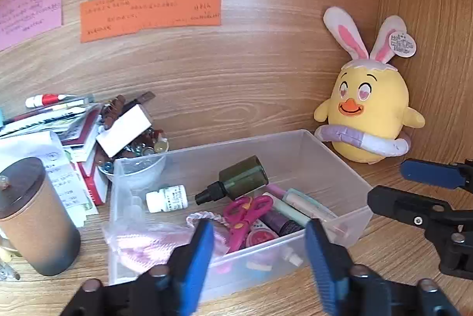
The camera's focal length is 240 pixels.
If the yellow plush chick got shoved away from the dark green bottle seen at (x=240, y=179), would it move to the right from the camera's view?
(A) yes (B) no
A
Suppose someone at the camera is told the dark green bottle seen at (x=240, y=179) is rightward of the yellow plush chick. Were they told the truth?
(A) no (B) yes
A
